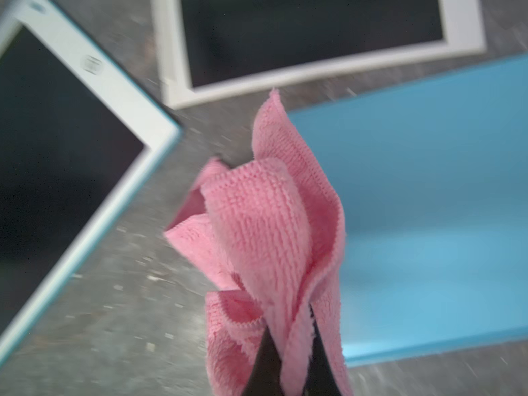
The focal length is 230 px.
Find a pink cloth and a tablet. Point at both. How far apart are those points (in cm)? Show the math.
Pink cloth: at (258, 225), depth ≈ 7.8 cm
Tablet: at (233, 47), depth ≈ 19.8 cm
Difference in the image plane ≈ 13.8 cm
Depth difference = 19.8 - 7.8 = 12.0 cm
Total distance = √(difference in the image plane² + depth difference²) = √(13.8² + 12.0²) = 18.3 cm
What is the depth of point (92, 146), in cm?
20.8
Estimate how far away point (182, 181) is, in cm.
20.0
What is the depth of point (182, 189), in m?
0.200
